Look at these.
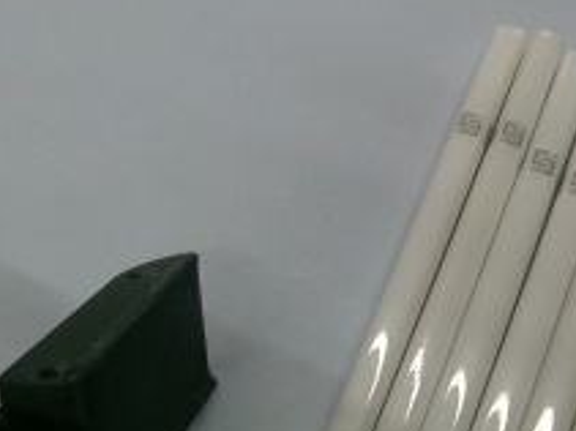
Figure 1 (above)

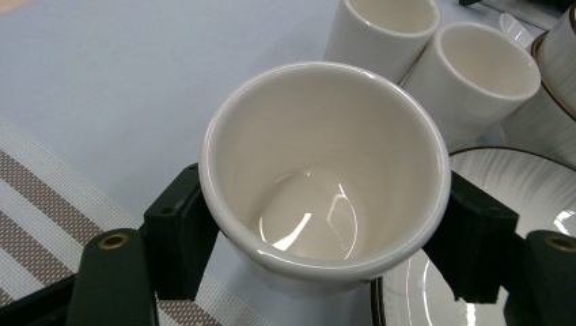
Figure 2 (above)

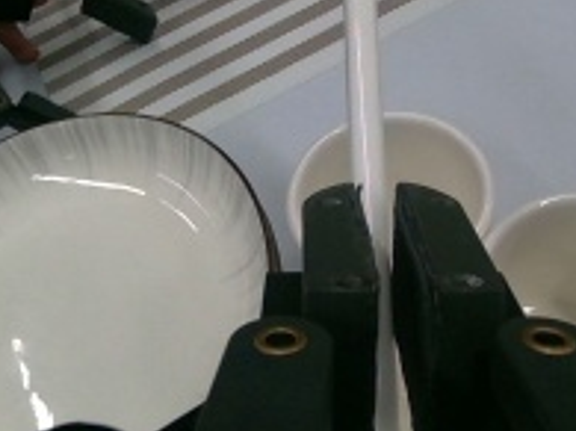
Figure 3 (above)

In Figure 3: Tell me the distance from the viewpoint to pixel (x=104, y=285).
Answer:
274 millimeters
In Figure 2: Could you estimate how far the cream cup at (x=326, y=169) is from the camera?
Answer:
121 millimeters
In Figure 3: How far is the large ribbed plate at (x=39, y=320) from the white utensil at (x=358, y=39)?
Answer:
205 millimeters
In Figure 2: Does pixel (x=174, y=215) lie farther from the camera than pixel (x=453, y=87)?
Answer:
no
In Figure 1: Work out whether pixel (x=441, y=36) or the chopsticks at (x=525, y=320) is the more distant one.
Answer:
pixel (x=441, y=36)
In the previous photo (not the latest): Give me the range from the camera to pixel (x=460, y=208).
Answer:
72 millimeters
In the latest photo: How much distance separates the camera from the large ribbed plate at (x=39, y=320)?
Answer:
274 millimeters
